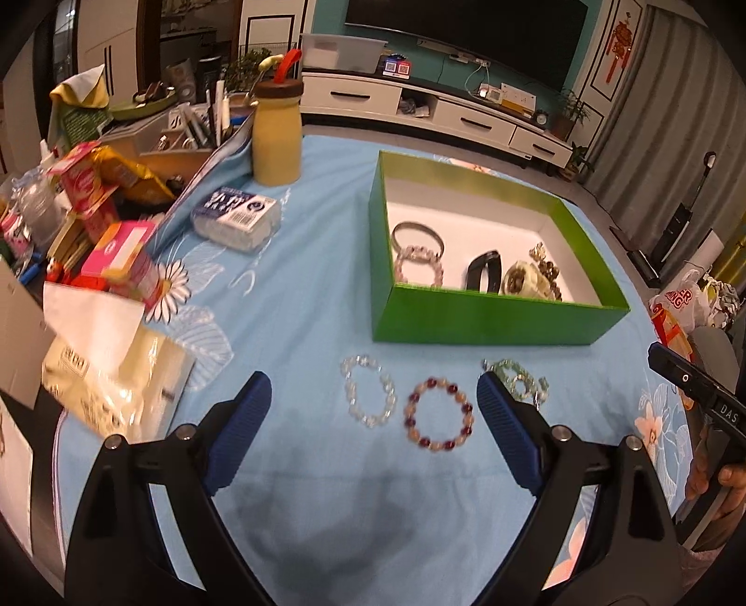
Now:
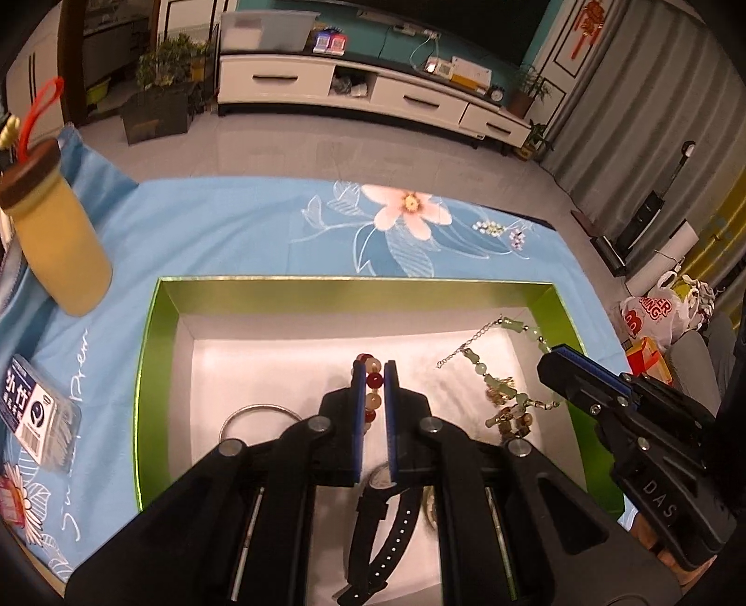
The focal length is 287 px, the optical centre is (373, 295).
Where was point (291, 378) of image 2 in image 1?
[425, 221]
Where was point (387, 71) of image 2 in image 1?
[445, 95]
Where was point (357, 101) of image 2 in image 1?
[421, 121]
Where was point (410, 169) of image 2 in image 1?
hidden
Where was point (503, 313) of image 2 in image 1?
[533, 217]
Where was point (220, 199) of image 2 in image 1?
[366, 151]
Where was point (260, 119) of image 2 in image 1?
[336, 130]
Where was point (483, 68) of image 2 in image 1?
[528, 94]
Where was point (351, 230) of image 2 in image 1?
hidden
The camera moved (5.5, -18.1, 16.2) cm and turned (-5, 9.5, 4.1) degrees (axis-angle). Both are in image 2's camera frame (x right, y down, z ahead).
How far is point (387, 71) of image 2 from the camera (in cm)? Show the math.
Same point in image 1: (445, 95)
Lens distortion: too large to triangulate
Depth by eye ≈ 120.0 cm
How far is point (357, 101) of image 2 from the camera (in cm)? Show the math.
Same point in image 1: (421, 121)
Lens distortion: too large to triangulate
Depth by eye ≈ 133.3 cm
